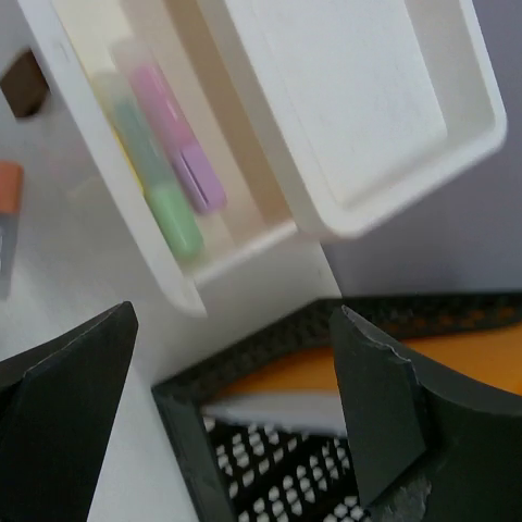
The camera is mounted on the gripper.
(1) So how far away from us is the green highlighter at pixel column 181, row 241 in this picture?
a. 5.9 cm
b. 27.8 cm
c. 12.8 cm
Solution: b
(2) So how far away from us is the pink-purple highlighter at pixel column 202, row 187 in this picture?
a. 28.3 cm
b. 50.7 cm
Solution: a
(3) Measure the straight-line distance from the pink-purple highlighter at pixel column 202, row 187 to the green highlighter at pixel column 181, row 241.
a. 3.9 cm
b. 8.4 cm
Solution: a
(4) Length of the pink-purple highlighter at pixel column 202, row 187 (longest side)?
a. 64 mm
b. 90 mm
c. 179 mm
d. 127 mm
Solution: d
